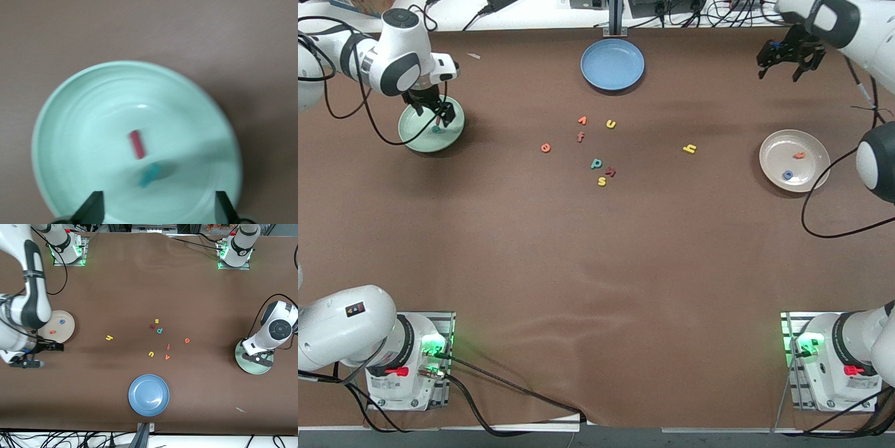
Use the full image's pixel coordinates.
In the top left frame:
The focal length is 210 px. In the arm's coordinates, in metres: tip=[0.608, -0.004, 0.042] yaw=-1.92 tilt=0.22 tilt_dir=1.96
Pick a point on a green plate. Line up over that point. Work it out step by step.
Green plate: pixel (80, 111)
Where the gripper would land: (169, 171)
Error right in the image ≈ -0.088 m
Error up in the image ≈ 0.060 m
Image right, in the arm's axes = (cos(yaw), sin(yaw)) = (cos(-1.92), sin(-1.92)) = (-0.342, -0.940)
Image up, in the arm's axes = (-sin(yaw), cos(yaw)) = (0.940, -0.342)
Move = error right · image right + error up · image up = -0.088 · (-0.342, -0.940) + 0.060 · (0.940, -0.342) = (0.086, 0.062) m
Target = tip + move = (0.608, -0.004) + (0.086, 0.062) = (0.694, 0.058) m
Length of the move = √(0.086² + 0.062²) = 0.106 m
Lined up to begin with (within 0.02 m)? 0.106 ≥ 0.02, so no
